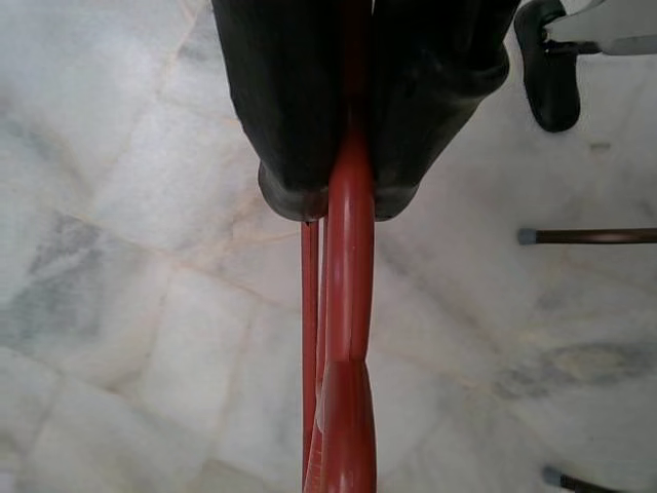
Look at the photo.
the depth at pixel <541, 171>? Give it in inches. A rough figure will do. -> approximately 24 inches
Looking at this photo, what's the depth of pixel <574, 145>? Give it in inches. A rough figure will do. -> approximately 24 inches
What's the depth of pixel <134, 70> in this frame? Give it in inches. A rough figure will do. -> approximately 24 inches
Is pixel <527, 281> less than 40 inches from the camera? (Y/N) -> Y
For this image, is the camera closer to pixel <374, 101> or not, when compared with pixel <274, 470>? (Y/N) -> Y
